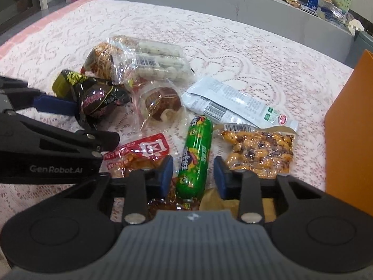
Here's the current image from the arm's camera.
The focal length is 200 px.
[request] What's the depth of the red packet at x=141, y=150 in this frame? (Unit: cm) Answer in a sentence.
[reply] The red packet at x=141, y=150 appears at a camera distance of 17.5 centimetres.
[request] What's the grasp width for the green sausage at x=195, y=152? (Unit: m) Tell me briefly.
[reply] Width-wise, the green sausage at x=195, y=152 comes in at 0.021 metres.
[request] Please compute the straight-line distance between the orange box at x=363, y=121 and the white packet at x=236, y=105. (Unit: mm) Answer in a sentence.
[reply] Measured in 3D, the distance from the orange box at x=363, y=121 to the white packet at x=236, y=105 is 140 millimetres.
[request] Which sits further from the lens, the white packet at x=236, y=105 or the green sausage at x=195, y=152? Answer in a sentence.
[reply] When the green sausage at x=195, y=152 and the white packet at x=236, y=105 are compared by camera distance, the farther is the white packet.
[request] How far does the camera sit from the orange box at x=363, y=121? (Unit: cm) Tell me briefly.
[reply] The orange box at x=363, y=121 sits 13.6 centimetres from the camera.
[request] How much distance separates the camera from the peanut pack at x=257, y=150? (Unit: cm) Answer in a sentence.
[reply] From the viewpoint of this photo, the peanut pack at x=257, y=150 is 16.5 centimetres away.
